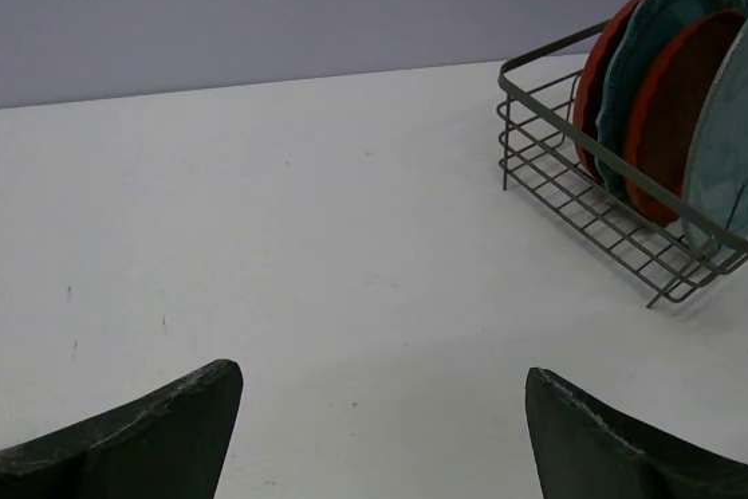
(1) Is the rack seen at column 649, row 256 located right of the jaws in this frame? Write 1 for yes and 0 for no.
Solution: 1
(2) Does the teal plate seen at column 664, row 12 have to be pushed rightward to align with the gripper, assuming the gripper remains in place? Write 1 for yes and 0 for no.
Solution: 0
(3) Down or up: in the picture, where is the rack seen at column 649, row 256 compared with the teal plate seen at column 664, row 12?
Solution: down
